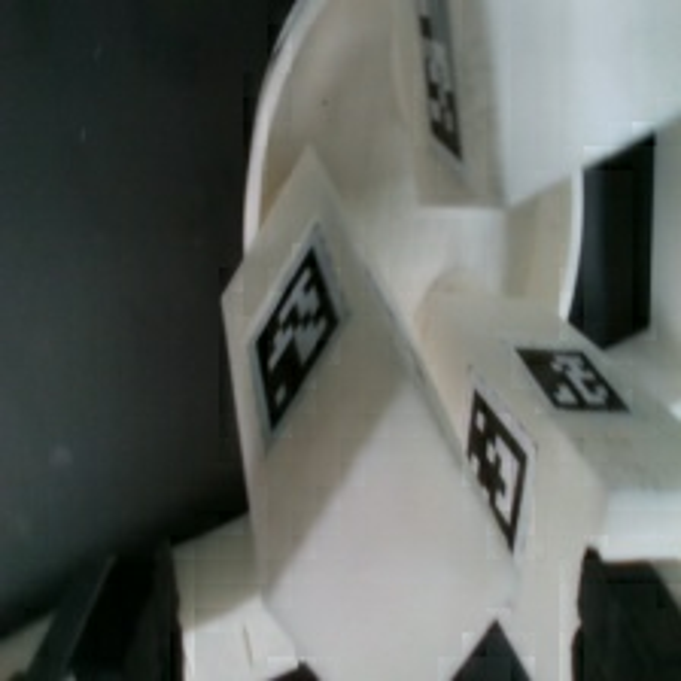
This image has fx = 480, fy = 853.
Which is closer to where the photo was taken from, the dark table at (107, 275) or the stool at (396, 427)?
stool
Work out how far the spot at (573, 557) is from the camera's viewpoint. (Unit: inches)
3.7
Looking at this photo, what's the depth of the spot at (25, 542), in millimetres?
177
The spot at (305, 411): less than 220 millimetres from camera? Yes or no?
Yes
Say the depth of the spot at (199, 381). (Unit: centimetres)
17.2
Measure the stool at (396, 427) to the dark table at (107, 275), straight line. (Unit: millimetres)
120
